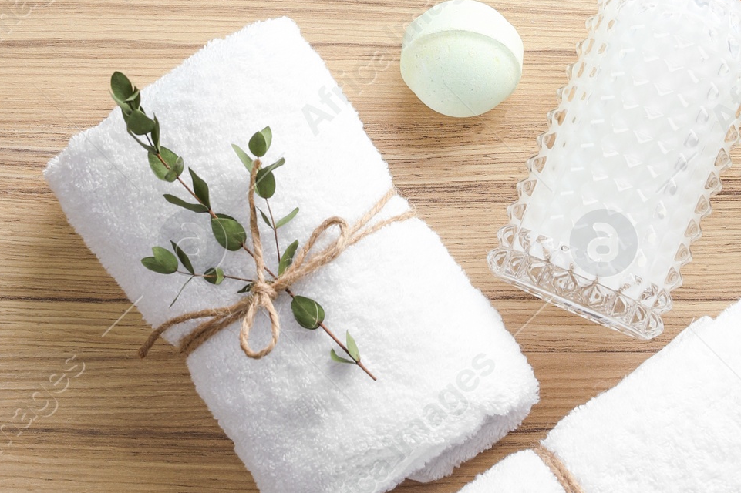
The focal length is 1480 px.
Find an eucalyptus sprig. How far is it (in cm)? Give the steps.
Location: (226, 219)
Opposite edges: (112, 78), (371, 378)
Size in pixels = √((371 - 112)² + (378 - 78)²) = 396 px
Real size ≈ 13.8 cm
Depth = focal length · real size / size in pixels = 1480 · 13.8 / 396 = 51.6 cm
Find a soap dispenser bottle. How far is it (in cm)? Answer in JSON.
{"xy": [648, 118], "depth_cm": 55.3}
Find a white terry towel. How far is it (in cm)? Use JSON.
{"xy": [638, 485], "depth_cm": 51.4}
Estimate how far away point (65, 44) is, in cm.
60.5
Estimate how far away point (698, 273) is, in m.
0.60
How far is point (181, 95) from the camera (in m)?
0.53
